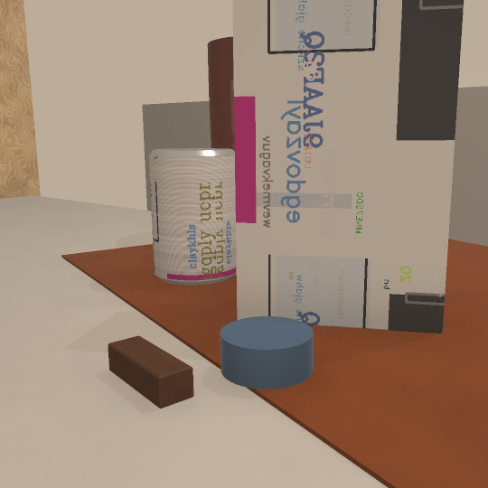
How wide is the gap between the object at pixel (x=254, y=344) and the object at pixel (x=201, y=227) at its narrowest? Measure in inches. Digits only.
6

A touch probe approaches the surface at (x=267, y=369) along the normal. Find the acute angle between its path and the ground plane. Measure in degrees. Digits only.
0

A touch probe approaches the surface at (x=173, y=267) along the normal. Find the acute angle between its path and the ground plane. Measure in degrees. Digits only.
0

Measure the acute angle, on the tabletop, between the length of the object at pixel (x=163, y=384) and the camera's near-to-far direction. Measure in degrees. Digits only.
38

